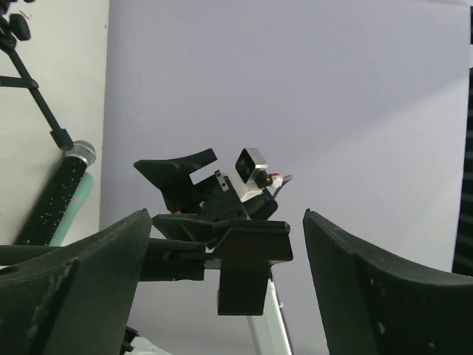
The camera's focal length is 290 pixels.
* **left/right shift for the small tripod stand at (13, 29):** left: 0.19 m
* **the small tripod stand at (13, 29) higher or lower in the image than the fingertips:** higher
